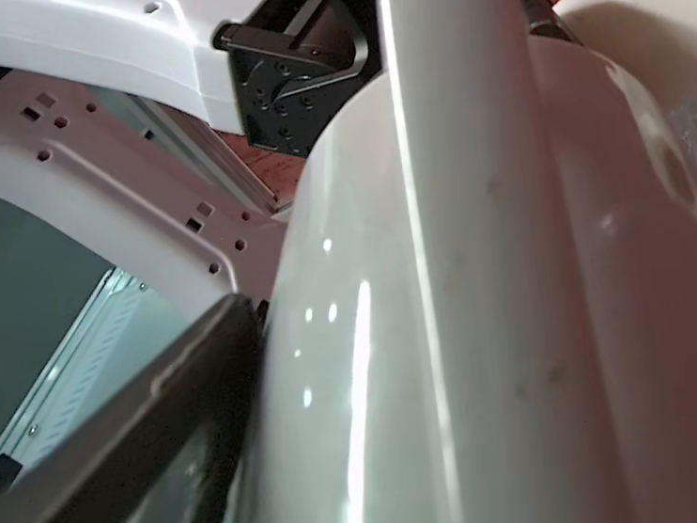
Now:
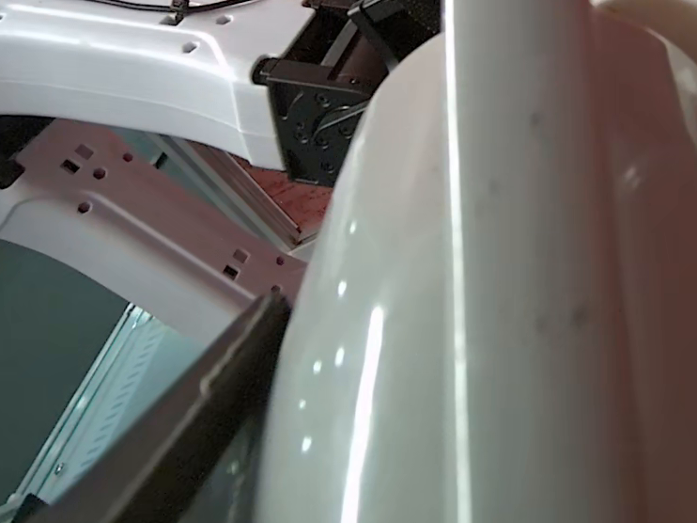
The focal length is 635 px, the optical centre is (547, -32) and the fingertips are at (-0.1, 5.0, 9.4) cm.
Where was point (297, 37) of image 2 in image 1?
[262, 3]
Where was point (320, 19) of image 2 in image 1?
out of view
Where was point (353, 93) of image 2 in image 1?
[314, 65]
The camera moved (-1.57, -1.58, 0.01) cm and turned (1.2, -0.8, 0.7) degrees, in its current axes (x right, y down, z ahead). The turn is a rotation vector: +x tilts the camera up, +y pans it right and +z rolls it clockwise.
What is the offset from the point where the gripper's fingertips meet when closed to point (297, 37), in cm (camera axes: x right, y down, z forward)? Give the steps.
Same point in image 1: (262, 3)
Lens distortion: small, but non-square pixels can throw off triangulation
Estimated depth ≈ 27.4 cm
Right of the camera ≈ -10.8 cm
Down from the camera ≈ 2.8 cm
From the fingertips = (right, down, depth) - fingertips = (-10.8, 2.8, 27.4) - (-0.1, 5.0, 9.4) = (-10.7, -2.2, 18.0) cm
Would the fingertips close on that exact spot? no
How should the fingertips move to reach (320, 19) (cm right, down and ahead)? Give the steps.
Same point in image 1: out of view, so can't triangulate
Estimated depth ≈ 28.5 cm
Right of the camera ≈ -10.2 cm
Down from the camera ≈ 2.1 cm
From the fingertips = (right, down, depth) - fingertips = (-10.2, 2.1, 28.5) - (-0.1, 5.0, 9.4) = (-10.1, -2.9, 19.1) cm
Would the fingertips close on that exact spot? no
